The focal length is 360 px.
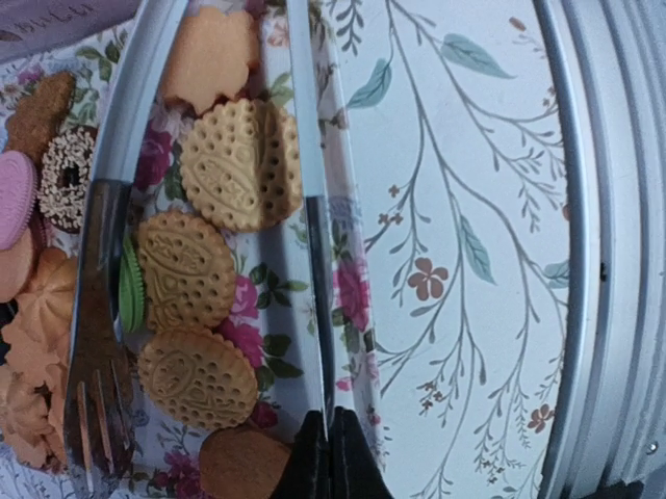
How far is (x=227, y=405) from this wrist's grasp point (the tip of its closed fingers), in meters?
0.044

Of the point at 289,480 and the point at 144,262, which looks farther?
the point at 144,262

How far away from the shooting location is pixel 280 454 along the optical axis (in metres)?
0.119

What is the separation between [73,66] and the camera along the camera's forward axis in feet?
0.392

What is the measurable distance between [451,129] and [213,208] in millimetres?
93

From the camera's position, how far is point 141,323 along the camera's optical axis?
11.9cm

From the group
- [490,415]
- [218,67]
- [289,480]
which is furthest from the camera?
[490,415]

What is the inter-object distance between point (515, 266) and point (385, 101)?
0.272ft

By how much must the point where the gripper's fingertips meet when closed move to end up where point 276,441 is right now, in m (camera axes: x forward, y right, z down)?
(0.028, -0.021, 0.024)

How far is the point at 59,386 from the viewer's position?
11.4cm

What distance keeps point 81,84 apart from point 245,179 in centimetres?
10.3

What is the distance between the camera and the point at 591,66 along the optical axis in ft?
0.396

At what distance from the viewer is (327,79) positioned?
0.114 meters

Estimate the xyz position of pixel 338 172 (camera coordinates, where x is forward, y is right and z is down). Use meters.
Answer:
(0.117, 0.003, -0.024)

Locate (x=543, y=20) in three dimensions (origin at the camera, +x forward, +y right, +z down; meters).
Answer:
(0.121, 0.099, -0.104)

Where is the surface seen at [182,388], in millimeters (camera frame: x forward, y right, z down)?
(115, -54, 52)

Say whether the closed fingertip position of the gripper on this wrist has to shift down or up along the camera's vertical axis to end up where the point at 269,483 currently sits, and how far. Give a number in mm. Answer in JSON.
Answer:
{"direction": "down", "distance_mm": 43}

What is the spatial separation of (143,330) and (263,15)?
131 mm

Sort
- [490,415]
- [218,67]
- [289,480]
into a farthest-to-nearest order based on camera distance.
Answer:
[490,415] > [218,67] > [289,480]

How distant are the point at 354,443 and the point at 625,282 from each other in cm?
14.8

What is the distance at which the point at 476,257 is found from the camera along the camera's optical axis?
5.10 inches

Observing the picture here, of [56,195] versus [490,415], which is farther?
[490,415]

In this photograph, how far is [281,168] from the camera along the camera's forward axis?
115mm

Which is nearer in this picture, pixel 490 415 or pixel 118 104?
pixel 118 104

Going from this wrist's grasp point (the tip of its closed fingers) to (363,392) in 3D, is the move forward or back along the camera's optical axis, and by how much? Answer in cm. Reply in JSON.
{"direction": "forward", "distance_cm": 2.9}

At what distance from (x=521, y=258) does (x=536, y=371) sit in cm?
5.2

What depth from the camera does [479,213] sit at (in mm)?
128
